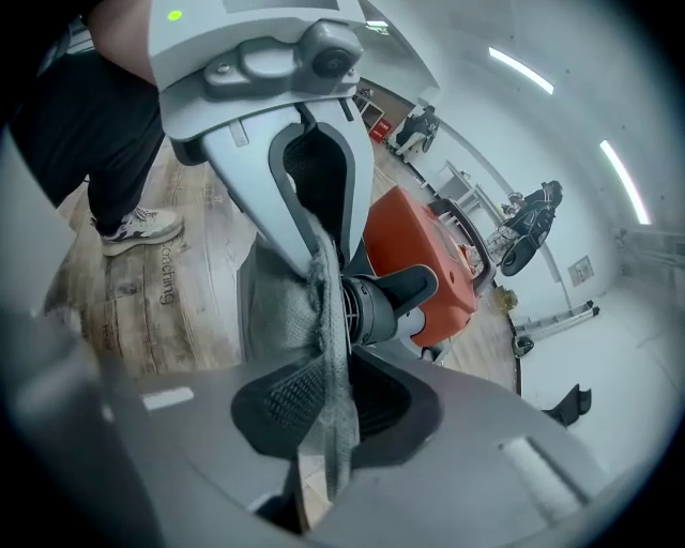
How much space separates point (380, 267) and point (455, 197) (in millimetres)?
4276

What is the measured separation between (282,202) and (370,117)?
540.2cm

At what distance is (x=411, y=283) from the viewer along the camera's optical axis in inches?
4.69

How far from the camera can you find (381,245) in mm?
172

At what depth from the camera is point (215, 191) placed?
0.495 m

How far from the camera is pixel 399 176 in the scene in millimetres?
2247

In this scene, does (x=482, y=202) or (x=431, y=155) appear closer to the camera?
(x=482, y=202)

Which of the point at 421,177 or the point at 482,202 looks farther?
the point at 421,177

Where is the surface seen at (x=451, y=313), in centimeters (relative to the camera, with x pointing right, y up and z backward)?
(10.7, -4.7, -13.9)

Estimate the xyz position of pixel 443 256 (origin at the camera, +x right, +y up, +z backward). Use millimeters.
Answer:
(102, 9, -148)

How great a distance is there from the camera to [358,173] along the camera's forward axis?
0.369 feet

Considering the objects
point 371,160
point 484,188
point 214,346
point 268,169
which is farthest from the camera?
point 484,188

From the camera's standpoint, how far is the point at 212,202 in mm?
470

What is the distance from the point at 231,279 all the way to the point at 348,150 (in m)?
0.461

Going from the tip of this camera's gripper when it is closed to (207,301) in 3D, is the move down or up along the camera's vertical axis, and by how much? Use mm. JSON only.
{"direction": "down", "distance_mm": 41}

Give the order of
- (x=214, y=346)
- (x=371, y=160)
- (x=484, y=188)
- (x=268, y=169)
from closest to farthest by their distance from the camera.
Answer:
(x=268, y=169) → (x=371, y=160) → (x=214, y=346) → (x=484, y=188)

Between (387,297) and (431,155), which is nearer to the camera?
(387,297)

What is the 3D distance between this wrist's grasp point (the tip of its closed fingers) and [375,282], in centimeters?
6.1

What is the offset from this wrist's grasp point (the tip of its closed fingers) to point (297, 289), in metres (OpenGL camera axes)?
(-0.025, 0.036, -0.003)

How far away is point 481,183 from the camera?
105.18 inches

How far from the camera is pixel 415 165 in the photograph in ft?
11.503

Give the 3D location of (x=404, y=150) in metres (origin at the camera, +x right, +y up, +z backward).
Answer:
(1.392, 2.624, -3.108)

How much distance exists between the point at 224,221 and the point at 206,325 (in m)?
0.344

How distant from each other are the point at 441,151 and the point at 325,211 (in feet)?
14.858

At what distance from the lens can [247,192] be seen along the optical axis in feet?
0.287

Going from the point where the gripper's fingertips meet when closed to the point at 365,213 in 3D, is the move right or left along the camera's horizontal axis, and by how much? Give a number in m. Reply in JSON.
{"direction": "right", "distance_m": 0.025}

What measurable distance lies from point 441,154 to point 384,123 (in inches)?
59.11
